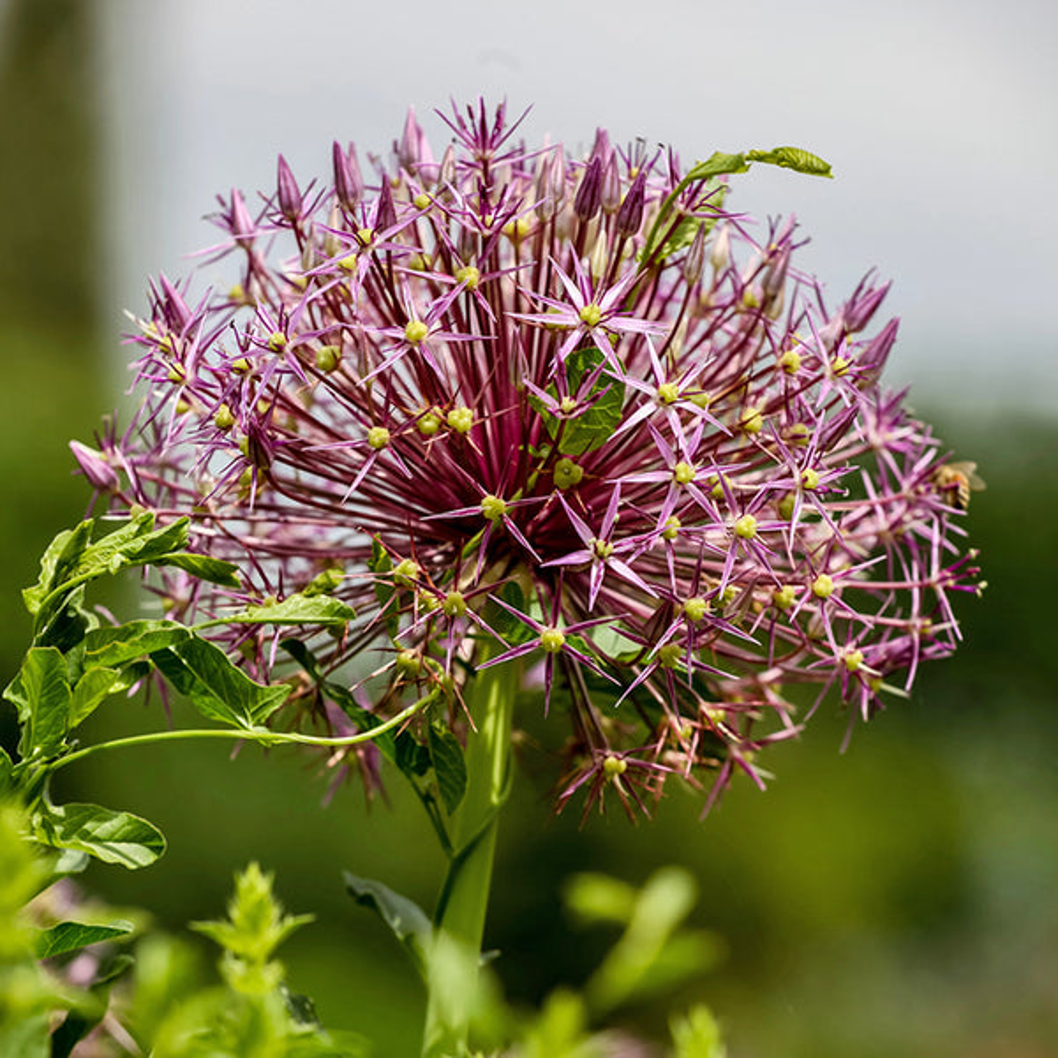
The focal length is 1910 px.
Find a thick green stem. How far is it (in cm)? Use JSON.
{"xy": [469, 864], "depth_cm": 39.0}
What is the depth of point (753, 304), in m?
0.433
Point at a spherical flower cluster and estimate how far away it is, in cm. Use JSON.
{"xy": [549, 450], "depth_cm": 38.3}
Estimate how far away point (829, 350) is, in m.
0.417
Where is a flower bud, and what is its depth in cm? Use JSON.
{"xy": [288, 193], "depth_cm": 41.2}
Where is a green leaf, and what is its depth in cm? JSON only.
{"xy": [217, 685], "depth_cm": 33.0}
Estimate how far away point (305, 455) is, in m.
0.404
